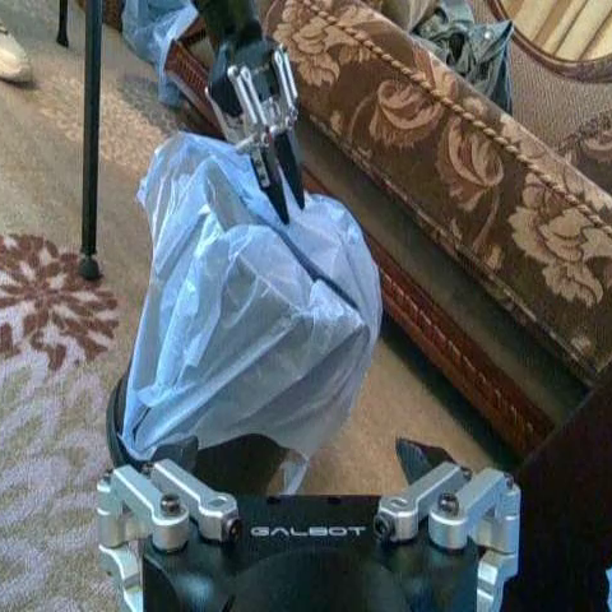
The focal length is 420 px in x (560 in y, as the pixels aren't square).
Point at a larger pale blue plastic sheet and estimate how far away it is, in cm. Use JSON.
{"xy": [259, 325], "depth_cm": 34.8}
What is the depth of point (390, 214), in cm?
94.3
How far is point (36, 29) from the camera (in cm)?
116.2
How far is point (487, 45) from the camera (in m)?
1.227
